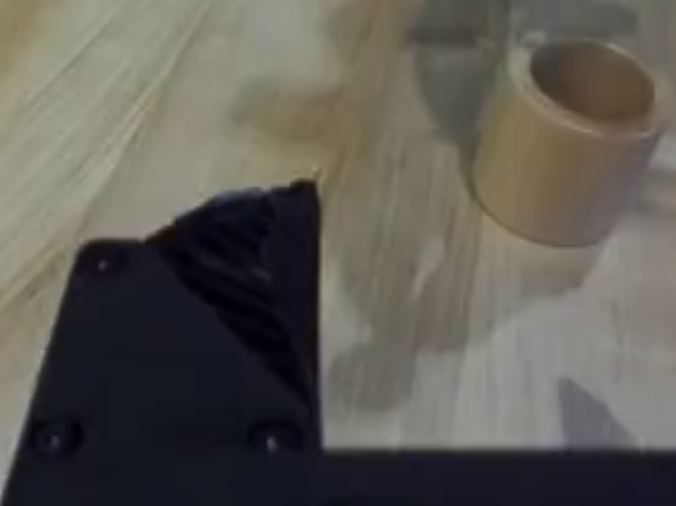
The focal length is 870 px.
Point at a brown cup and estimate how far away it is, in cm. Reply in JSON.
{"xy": [571, 135], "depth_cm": 28.6}
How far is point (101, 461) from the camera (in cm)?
10.4
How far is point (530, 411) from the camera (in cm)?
27.2
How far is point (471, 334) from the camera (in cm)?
29.0
